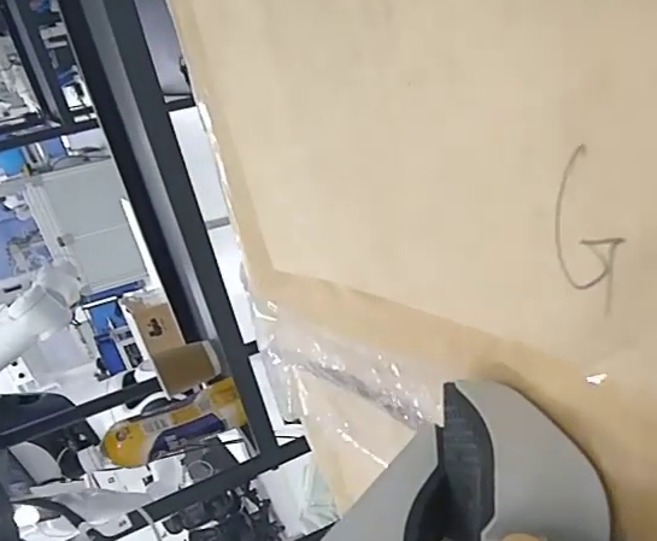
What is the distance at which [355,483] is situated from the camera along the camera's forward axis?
8.12 inches

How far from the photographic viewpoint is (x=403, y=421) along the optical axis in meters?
0.151

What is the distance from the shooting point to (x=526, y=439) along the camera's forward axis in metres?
0.089

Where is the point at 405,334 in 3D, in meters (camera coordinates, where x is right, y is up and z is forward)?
(0.017, -0.015, 0.135)

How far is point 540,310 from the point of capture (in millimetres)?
88

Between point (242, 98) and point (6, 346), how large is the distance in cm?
150.4

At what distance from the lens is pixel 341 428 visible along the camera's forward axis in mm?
199

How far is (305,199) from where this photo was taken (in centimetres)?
16.4

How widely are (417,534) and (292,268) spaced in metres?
0.112

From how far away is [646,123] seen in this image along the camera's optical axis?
2.46 inches

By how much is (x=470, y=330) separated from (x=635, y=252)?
45 mm

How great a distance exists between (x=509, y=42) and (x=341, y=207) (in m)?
0.070

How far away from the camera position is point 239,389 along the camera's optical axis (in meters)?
0.735

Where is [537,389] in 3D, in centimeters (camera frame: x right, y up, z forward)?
(3.4, -2.0, 9.3)

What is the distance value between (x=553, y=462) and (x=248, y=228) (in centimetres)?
15.3

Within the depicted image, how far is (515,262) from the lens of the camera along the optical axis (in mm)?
91

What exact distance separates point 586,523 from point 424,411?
6.1cm

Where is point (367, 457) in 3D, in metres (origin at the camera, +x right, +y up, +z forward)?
(0.011, -0.062, 0.187)
